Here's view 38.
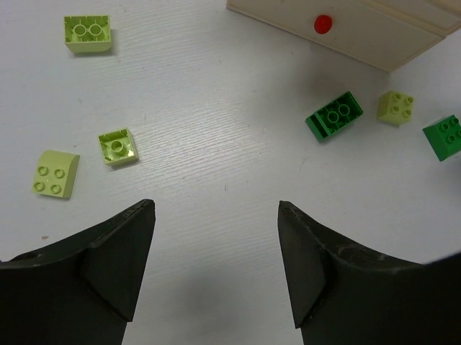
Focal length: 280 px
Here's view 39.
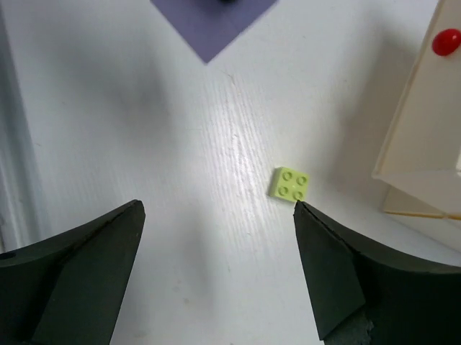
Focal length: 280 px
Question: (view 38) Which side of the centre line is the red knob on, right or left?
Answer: right

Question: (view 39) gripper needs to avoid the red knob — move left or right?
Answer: left

